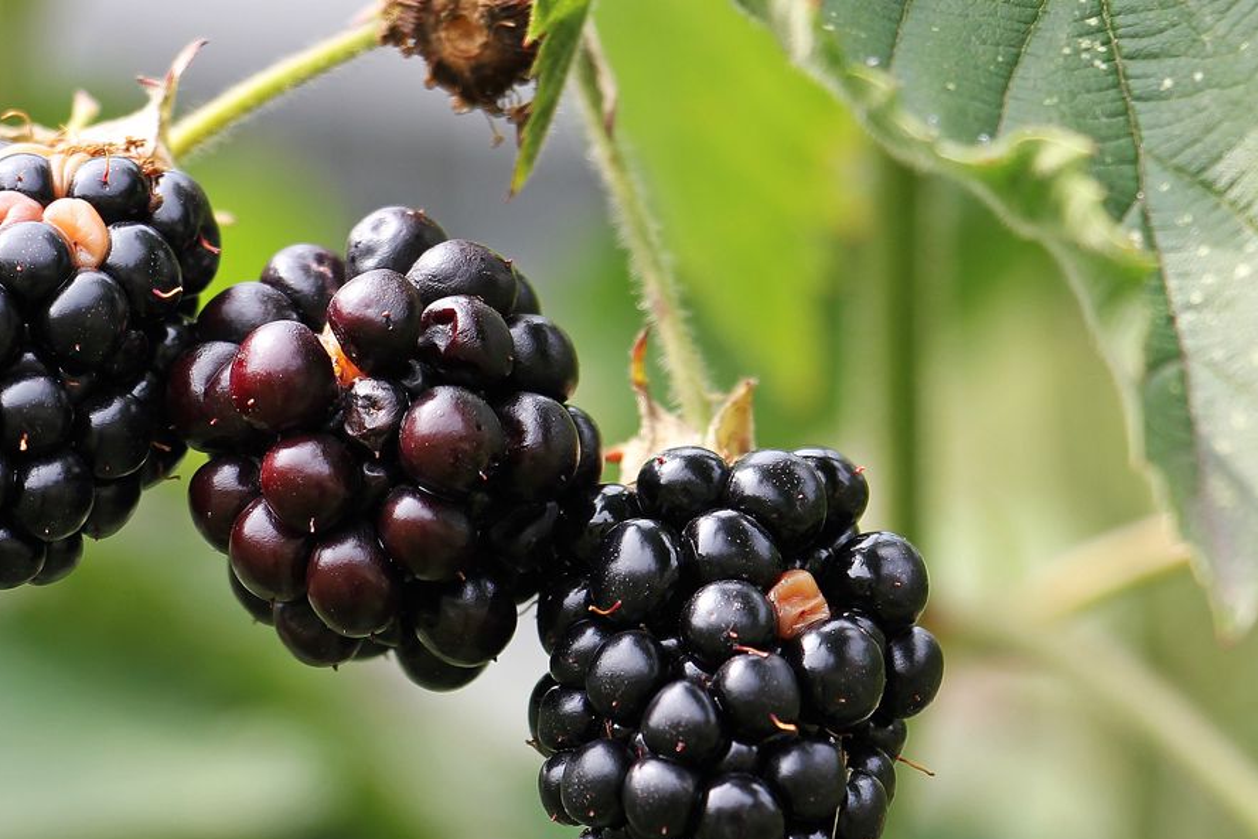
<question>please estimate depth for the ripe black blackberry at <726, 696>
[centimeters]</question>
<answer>About 13.1 cm</answer>
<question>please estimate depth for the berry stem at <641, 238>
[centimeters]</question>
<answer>About 14.7 cm</answer>
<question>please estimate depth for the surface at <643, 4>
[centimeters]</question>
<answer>About 19.4 cm</answer>
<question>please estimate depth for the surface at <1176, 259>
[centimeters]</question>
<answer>About 13.4 cm</answer>
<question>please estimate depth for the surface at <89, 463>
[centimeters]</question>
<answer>About 13.8 cm</answer>
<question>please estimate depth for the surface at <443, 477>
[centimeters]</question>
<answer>About 13.4 cm</answer>
